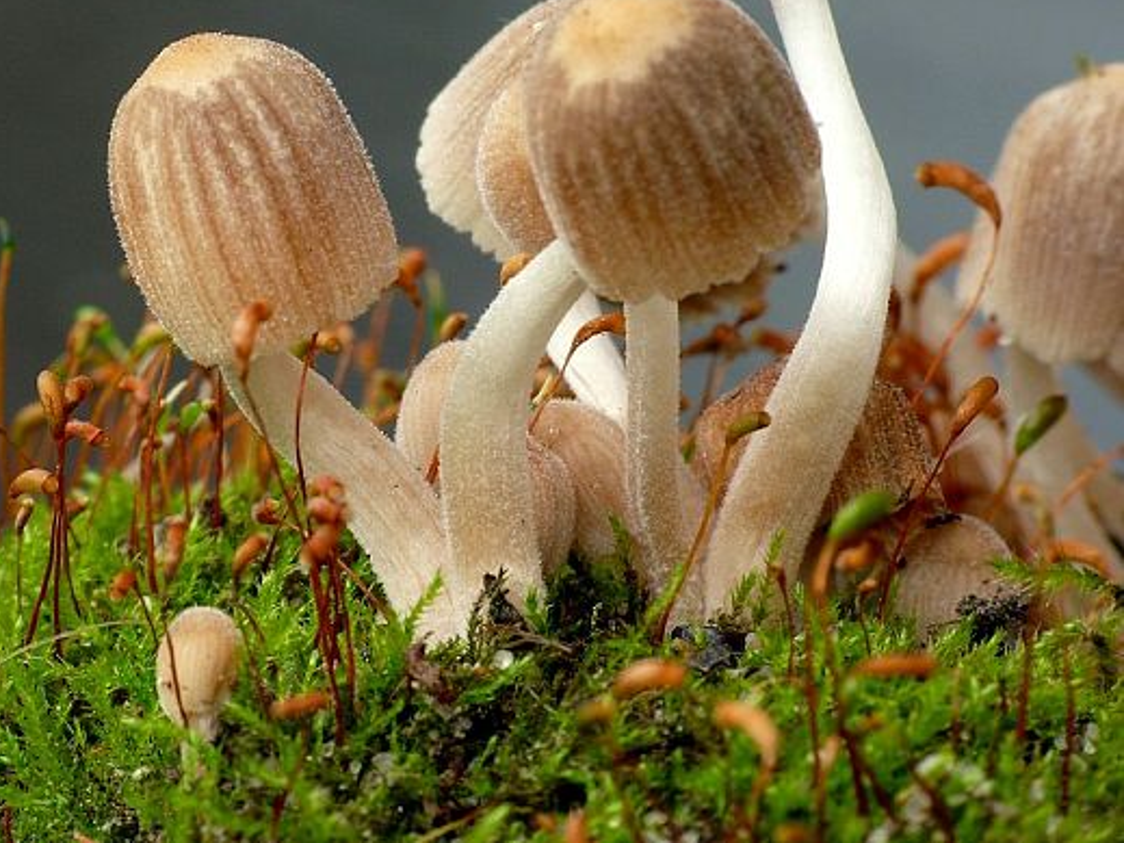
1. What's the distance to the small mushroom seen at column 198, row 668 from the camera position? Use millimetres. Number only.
80
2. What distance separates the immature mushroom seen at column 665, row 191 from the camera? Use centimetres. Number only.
7.6
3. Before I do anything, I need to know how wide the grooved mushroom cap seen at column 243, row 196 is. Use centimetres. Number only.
0.9
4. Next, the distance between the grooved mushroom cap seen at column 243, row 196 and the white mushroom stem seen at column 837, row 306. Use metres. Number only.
0.024
